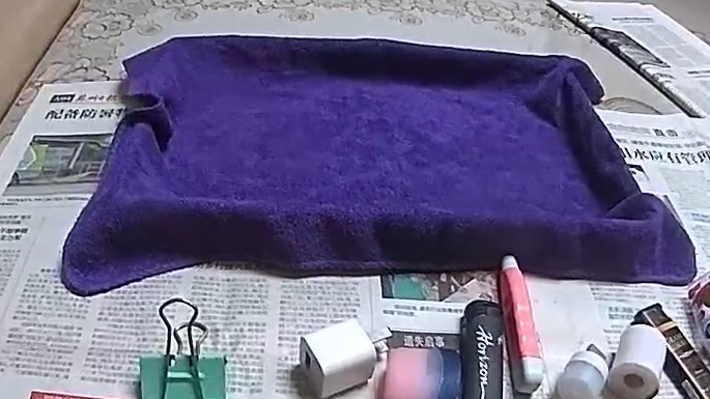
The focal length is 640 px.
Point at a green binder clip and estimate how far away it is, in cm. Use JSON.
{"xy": [176, 380], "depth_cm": 29.7}
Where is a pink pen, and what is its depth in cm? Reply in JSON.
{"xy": [516, 301], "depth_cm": 32.9}
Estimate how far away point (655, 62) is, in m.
0.572
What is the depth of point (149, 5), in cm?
62.3
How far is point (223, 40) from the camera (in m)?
0.486
